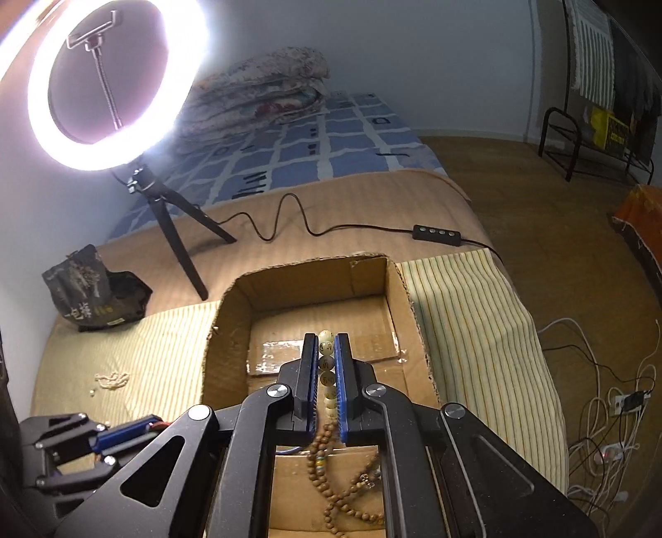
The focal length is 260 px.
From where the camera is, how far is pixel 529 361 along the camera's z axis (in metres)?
0.195

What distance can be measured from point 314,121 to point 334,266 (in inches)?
31.92

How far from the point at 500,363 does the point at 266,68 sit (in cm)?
105.7

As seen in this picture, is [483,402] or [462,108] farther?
[462,108]

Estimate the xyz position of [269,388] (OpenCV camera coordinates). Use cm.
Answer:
(-1.9, 3.9, 8.1)

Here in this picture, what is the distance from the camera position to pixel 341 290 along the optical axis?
0.893 ft

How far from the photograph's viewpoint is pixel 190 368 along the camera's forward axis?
0.262m

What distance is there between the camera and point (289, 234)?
0.390 metres

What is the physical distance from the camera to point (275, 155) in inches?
25.92

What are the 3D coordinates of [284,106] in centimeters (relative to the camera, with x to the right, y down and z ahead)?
(-16.2, -66.8, 84.2)

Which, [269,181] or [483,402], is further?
[269,181]

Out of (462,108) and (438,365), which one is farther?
(462,108)

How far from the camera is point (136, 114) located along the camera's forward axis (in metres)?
0.181

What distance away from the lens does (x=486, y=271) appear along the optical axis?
27.0 centimetres

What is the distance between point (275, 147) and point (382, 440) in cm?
80.0

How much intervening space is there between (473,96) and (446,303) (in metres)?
1.630

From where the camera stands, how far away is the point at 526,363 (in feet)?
0.636

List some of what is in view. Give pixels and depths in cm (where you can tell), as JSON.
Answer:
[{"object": "dark packet", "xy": [95, 290]}, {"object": "ring light", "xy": [116, 83]}, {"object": "blue patterned sheet", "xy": [323, 145], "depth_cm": 64.8}, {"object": "tan blanket", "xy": [352, 207], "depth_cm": 40.6}]
